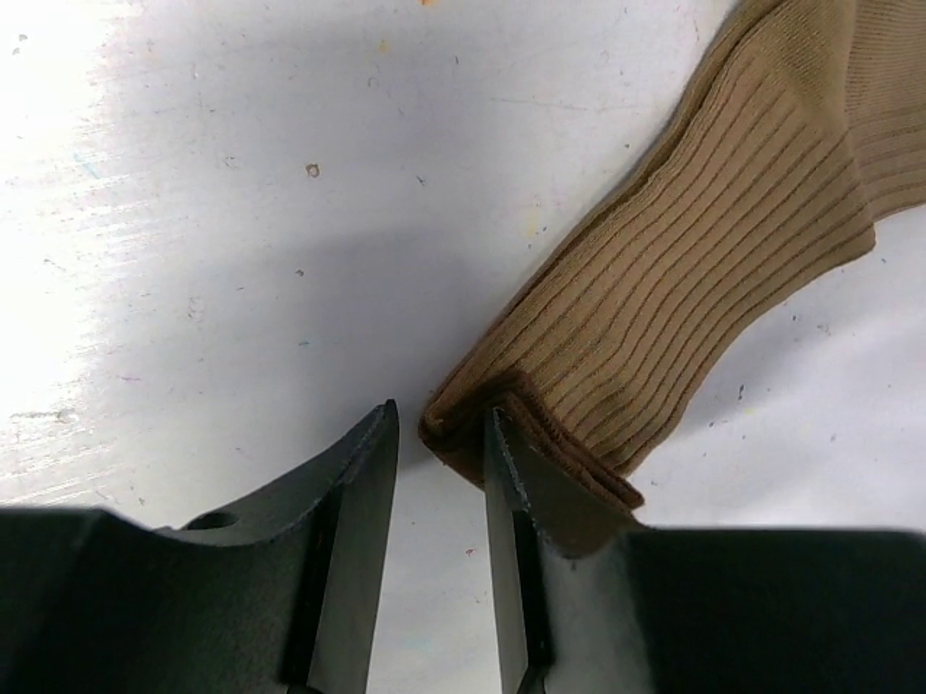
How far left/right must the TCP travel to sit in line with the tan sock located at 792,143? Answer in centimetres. right by 10.2 cm
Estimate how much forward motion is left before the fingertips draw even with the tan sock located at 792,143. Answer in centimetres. roughly 7.1 cm
